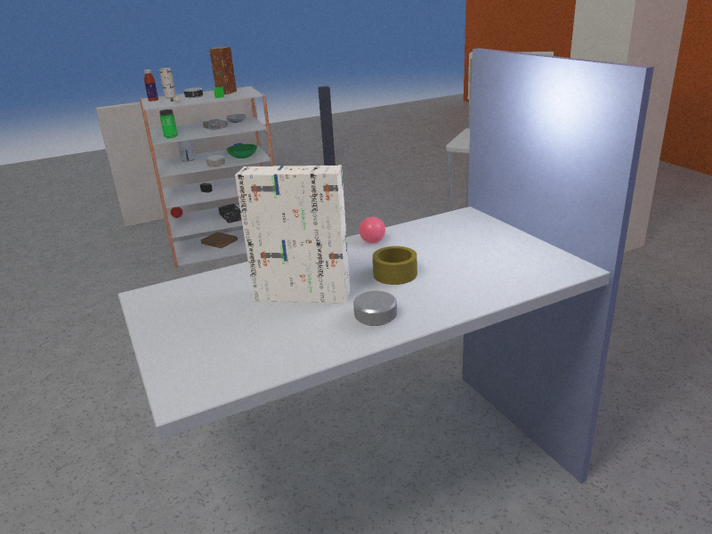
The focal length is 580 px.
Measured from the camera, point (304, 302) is 1.2 meters away.
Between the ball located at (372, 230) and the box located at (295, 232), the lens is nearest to the box.
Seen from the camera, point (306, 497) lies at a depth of 1.5 meters.
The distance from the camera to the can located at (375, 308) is 1.1 meters.
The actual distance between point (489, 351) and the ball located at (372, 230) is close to 0.6 meters.
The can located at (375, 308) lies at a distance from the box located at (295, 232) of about 0.2 meters.
